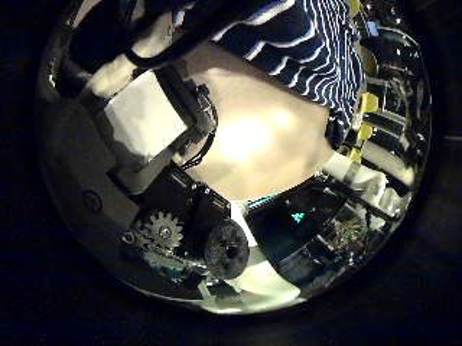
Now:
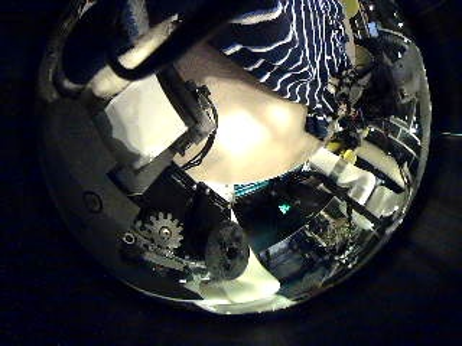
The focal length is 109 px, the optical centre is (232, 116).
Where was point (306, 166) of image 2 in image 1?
[319, 171]
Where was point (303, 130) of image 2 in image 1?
[323, 135]
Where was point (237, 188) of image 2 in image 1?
[251, 200]
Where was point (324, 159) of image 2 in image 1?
[337, 163]
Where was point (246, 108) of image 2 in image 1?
[272, 114]
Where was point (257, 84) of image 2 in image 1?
[283, 86]
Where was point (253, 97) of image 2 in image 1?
[280, 100]
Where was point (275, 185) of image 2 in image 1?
[289, 194]
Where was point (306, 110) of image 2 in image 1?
[327, 113]
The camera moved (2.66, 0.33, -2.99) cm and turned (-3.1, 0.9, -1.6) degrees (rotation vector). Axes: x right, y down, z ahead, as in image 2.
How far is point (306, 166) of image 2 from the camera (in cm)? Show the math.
In image 1: (319, 171)
Lens distortion: too large to triangulate
Depth ≈ 40.2 cm
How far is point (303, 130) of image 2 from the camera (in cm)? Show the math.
In image 1: (323, 135)
Lens distortion: too large to triangulate
Depth ≈ 22.7 cm
